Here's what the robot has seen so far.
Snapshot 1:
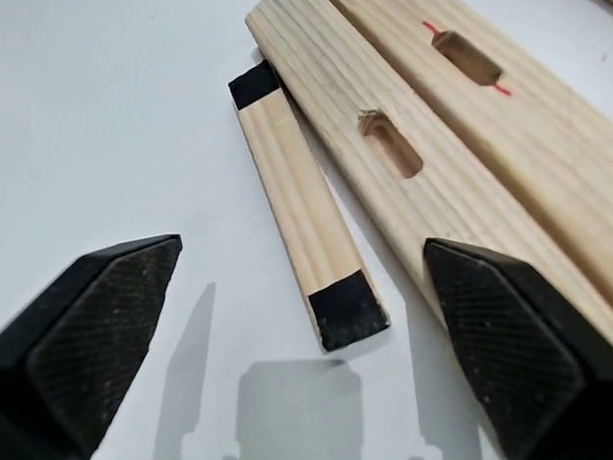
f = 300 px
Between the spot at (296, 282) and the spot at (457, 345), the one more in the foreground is the spot at (457, 345).
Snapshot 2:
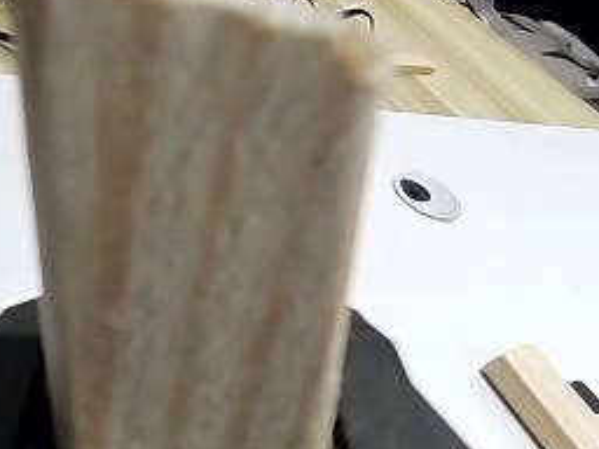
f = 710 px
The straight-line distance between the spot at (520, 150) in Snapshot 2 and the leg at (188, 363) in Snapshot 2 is 0.755 metres.
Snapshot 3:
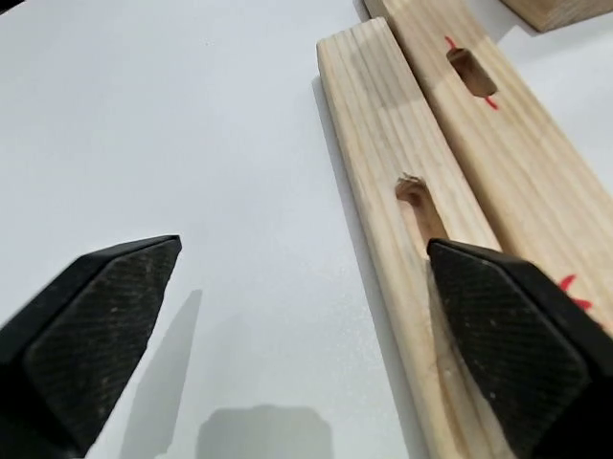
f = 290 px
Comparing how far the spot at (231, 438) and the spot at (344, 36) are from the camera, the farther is the spot at (344, 36).
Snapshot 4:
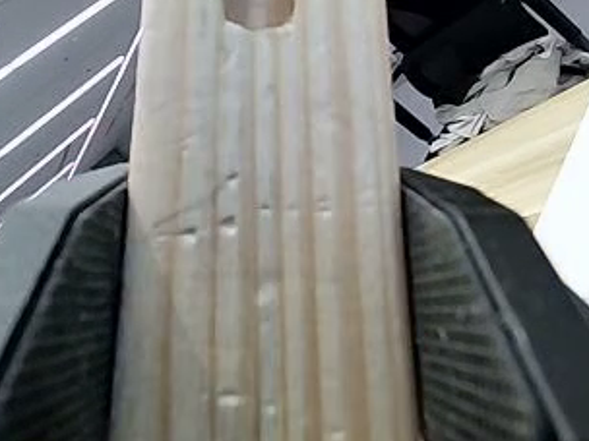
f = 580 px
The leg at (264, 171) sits 0.081 metres from the camera.
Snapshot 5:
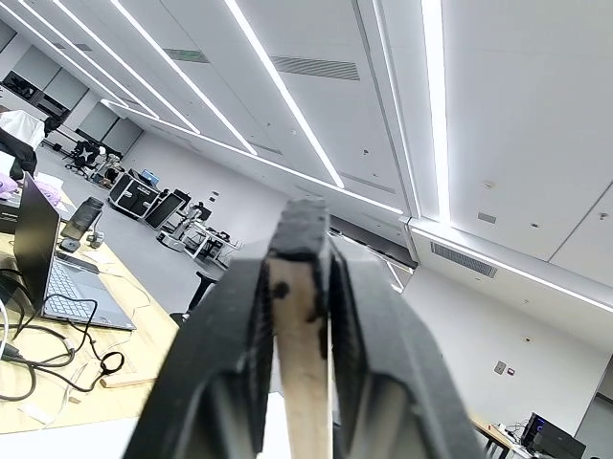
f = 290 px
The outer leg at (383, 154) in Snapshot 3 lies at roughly 0.118 metres from the camera.
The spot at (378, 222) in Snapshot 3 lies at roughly 0.106 metres from the camera.
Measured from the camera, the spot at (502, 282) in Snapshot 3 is 0.063 metres away.
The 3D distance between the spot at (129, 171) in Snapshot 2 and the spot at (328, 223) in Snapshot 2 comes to 0.016 metres.
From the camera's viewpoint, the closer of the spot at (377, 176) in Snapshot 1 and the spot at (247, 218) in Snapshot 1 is the spot at (377, 176) in Snapshot 1.
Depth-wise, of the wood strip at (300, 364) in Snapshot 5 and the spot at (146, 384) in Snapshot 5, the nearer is the wood strip at (300, 364) in Snapshot 5.
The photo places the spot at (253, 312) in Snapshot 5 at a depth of 0.061 metres.
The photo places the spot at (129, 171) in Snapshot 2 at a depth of 0.053 metres.
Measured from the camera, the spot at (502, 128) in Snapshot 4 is 1.010 metres away.
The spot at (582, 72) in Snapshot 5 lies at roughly 1.551 metres from the camera.
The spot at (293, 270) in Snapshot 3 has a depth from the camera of 0.120 metres.
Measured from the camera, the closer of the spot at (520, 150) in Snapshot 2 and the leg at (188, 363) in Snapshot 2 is the leg at (188, 363) in Snapshot 2.
